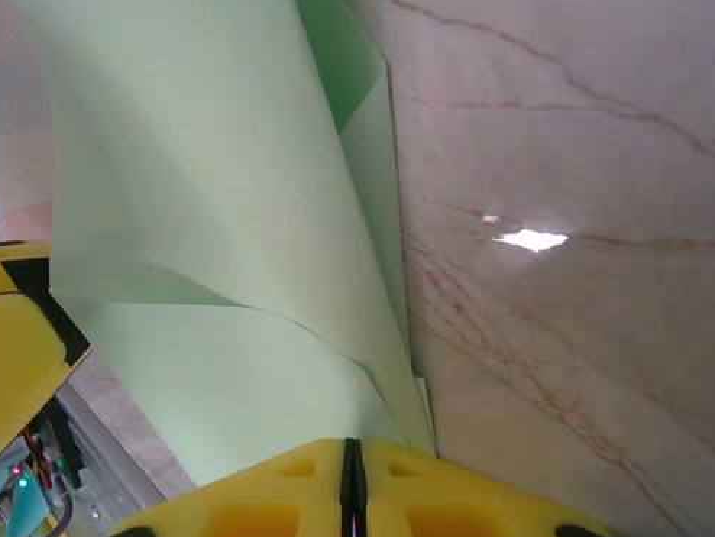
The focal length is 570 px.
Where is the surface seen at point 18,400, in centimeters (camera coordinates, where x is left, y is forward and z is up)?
(5.8, 9.7, -2.3)

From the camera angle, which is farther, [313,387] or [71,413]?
[71,413]

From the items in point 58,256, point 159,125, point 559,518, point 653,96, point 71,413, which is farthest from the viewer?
point 71,413

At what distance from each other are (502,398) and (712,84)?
41 mm

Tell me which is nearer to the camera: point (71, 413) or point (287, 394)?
point (287, 394)

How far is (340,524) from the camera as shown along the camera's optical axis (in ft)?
0.21

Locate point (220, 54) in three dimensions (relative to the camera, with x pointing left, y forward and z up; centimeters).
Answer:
(1.8, 7.2, 2.8)

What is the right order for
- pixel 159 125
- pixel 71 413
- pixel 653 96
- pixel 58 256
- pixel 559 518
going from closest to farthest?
pixel 653 96
pixel 559 518
pixel 159 125
pixel 58 256
pixel 71 413

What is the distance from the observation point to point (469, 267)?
0.212 feet

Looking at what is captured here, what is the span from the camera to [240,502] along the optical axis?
0.07 metres

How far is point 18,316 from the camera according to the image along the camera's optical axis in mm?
98

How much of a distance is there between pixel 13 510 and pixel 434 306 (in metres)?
0.49

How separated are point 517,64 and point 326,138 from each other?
24 mm

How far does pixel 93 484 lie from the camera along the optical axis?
0.36m

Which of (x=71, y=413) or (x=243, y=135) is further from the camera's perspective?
(x=71, y=413)

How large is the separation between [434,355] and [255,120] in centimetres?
3.8

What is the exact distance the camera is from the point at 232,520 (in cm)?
7.0

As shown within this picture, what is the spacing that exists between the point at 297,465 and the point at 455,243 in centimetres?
3.9

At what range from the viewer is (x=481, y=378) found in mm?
70

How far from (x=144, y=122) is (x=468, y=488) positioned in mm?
74

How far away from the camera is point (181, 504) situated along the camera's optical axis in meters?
0.07

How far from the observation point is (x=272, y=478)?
7.5 cm

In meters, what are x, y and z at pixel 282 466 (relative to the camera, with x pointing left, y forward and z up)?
(0.010, 0.079, -0.027)
